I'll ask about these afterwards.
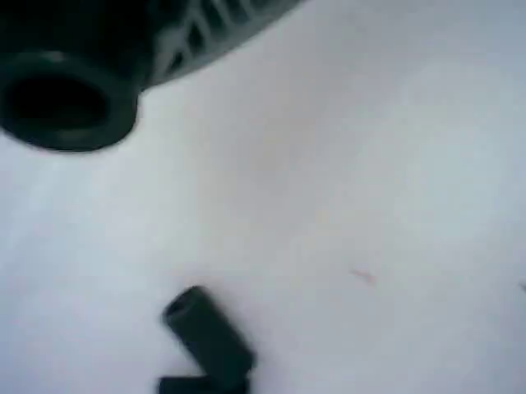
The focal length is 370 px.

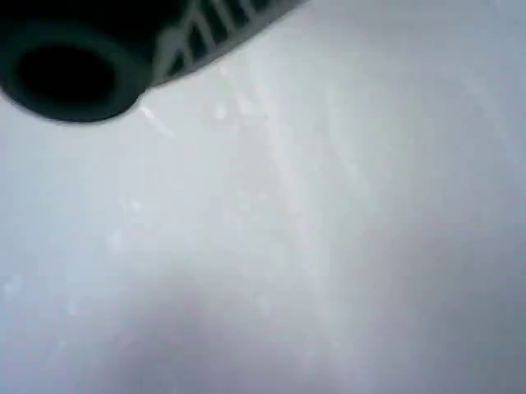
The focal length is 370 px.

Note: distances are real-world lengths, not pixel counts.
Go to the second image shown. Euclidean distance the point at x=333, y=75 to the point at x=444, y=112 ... 5.6 cm
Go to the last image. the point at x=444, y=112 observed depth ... 17.6 cm
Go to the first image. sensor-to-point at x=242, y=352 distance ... 23.4 cm
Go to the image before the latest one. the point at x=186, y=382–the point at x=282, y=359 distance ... 6.2 cm
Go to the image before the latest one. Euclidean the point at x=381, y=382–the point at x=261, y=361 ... 8.1 cm
